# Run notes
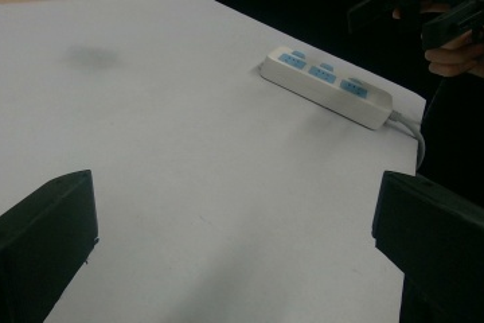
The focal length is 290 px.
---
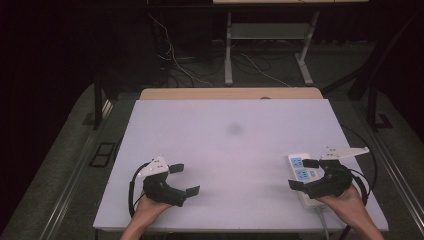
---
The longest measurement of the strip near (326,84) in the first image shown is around 6.4 inches.
